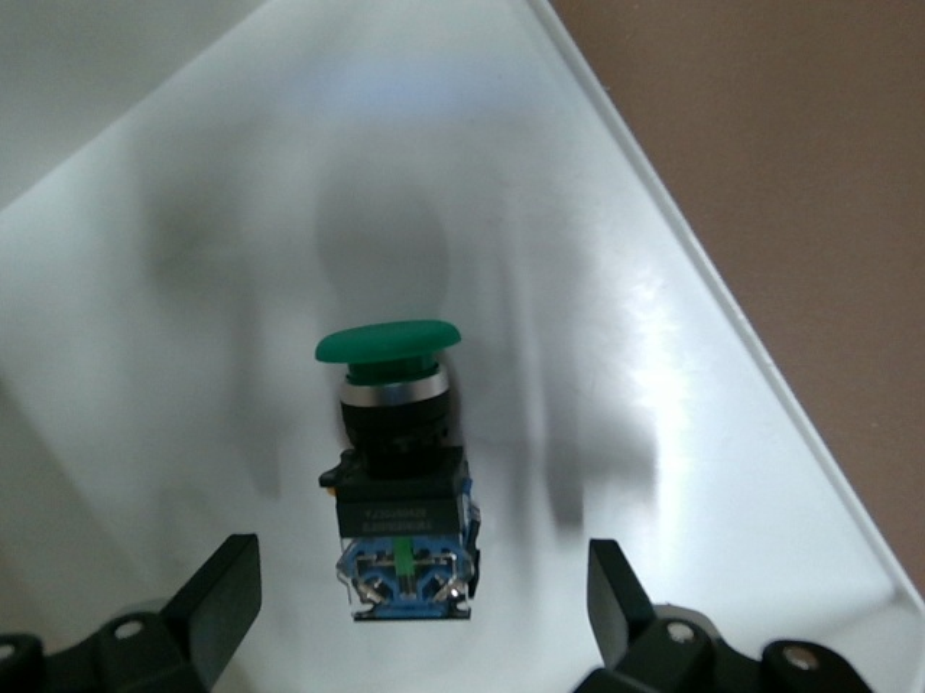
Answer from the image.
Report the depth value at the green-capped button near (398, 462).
It's about 0.149 m away.
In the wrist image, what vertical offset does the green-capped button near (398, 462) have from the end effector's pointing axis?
Around 0.031 m up, I think.
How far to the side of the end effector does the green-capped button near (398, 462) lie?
Best guess: 0.007 m left.
